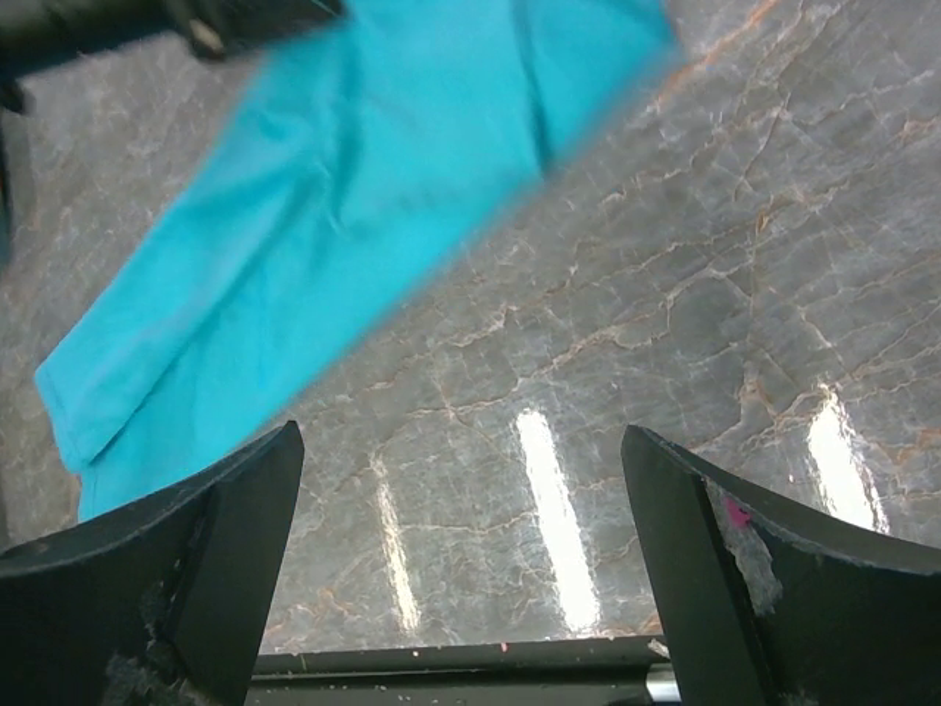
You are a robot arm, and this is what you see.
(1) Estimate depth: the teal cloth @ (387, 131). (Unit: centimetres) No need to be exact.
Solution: 37 centimeters
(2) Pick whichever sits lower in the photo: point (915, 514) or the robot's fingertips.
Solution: point (915, 514)
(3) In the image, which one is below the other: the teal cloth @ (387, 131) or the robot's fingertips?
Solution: the robot's fingertips
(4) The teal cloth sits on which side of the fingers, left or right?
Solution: left
